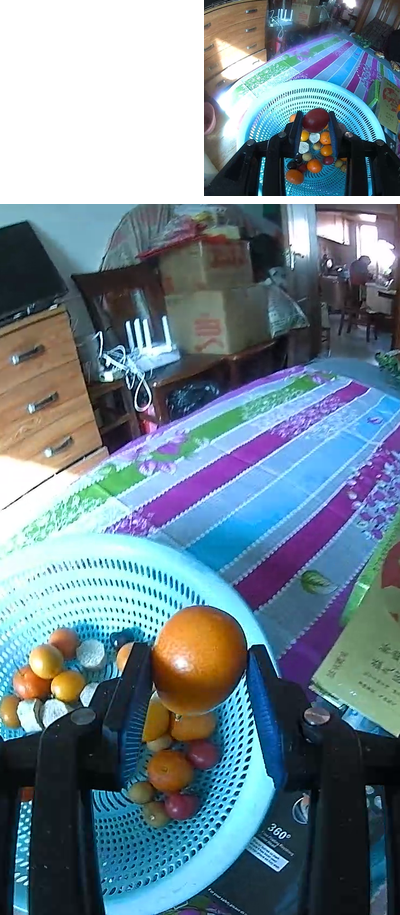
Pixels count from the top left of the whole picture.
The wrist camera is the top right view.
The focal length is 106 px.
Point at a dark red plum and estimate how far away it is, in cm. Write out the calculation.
Position in the image: (316, 120)
Edge pixels: (307, 131), (324, 109)
Size in pixels = sqrt((324 - 307)^2 + (131 - 109)^2) = 28 px
Actual size: about 3.1 cm
Depth = focal length * actual size / size in pixels = 106 * 3.1 / 28 = 11.7 cm
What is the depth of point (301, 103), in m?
0.313
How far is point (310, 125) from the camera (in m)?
0.107
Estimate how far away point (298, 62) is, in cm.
51.1
